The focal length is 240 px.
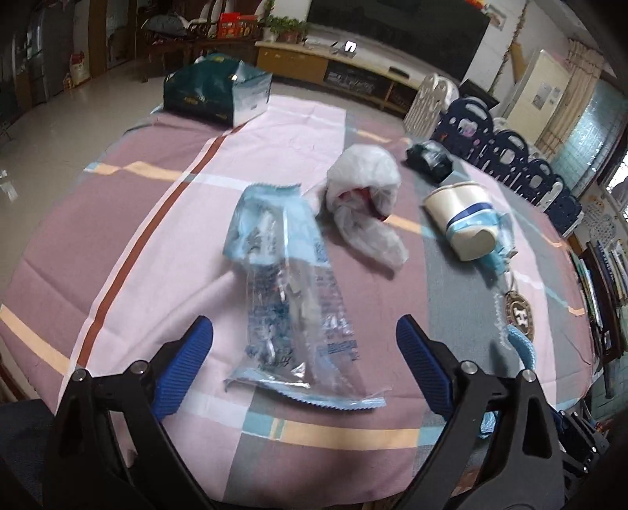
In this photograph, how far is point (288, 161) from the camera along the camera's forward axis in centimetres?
26.4

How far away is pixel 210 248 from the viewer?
179 millimetres

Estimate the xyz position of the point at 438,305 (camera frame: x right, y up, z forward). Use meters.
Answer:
(0.123, -0.049, 0.193)

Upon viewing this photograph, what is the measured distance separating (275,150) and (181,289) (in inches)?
7.70

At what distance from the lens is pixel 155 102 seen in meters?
1.352

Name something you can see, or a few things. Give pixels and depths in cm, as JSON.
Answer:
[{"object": "wrapper", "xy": [283, 283], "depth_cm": 13.0}]

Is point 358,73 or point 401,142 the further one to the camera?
point 358,73

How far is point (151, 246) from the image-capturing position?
0.548 feet

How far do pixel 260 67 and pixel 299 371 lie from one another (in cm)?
232.4

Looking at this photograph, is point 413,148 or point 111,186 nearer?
point 111,186

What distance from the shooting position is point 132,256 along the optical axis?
6.21 inches

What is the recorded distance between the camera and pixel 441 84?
1.089m

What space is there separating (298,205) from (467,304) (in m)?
0.196

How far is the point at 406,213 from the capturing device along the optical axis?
0.843 ft

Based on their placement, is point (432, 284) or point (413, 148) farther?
point (413, 148)

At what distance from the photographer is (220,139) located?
263 millimetres

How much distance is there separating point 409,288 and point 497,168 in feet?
5.423

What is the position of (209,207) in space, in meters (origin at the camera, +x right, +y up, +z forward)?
(-0.085, 0.040, 0.202)
